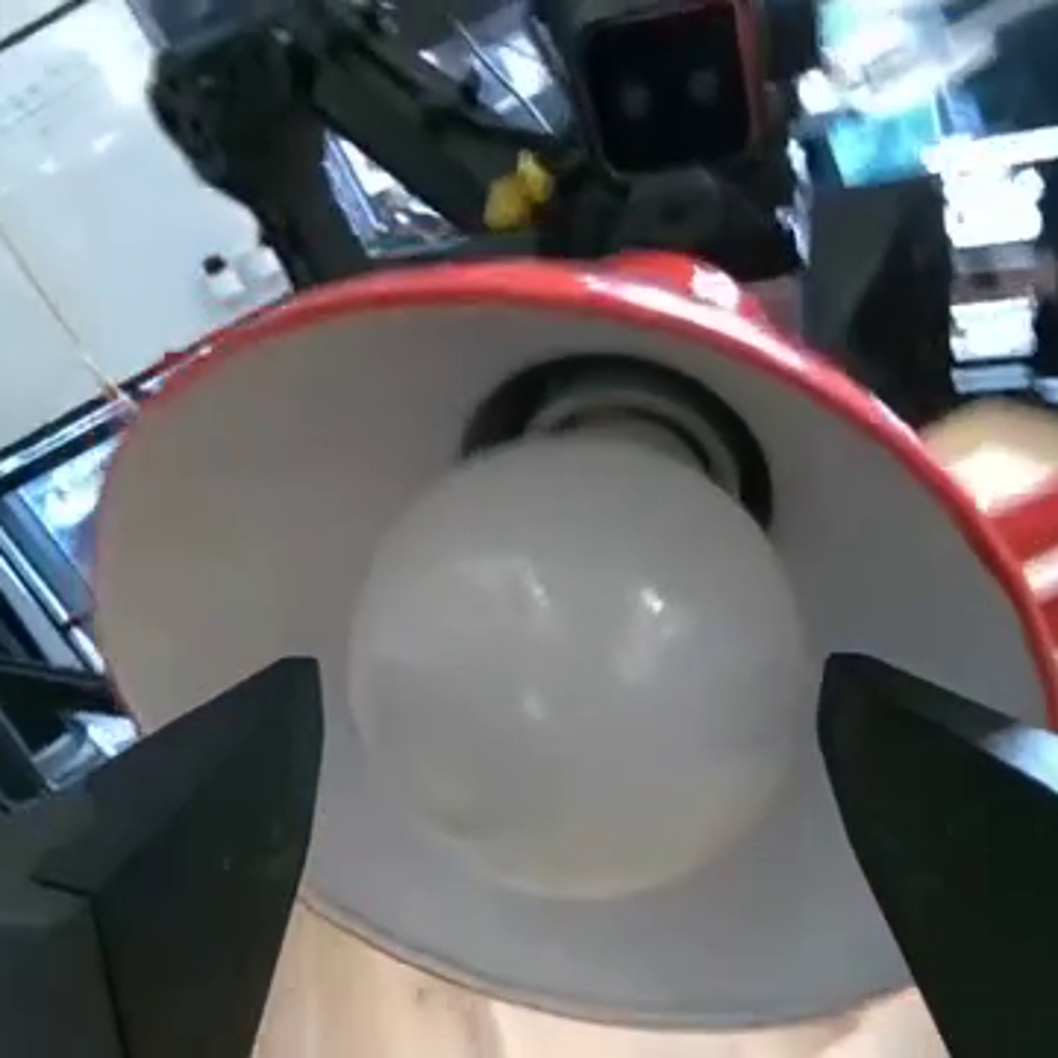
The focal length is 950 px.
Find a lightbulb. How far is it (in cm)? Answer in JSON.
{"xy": [565, 683], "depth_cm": 10.6}
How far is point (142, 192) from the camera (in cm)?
246.4
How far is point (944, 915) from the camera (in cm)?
8.2
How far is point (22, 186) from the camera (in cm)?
242.8
